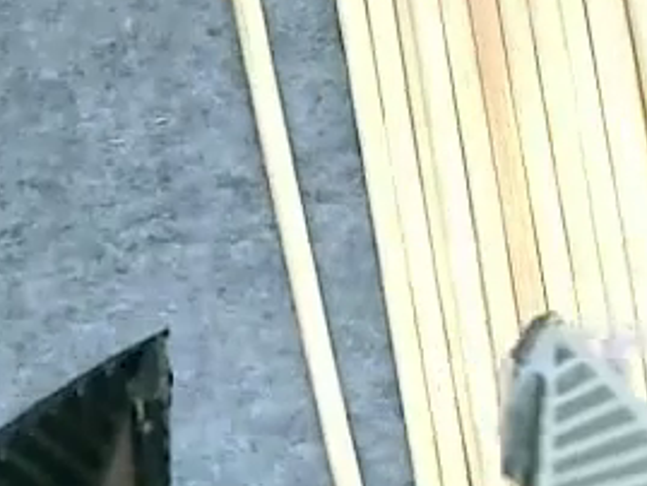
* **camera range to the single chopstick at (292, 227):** 8.8 inches
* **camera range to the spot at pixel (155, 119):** 8.9 inches
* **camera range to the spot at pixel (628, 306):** 8.7 inches
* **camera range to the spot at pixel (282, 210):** 8.8 inches
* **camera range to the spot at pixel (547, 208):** 8.6 inches
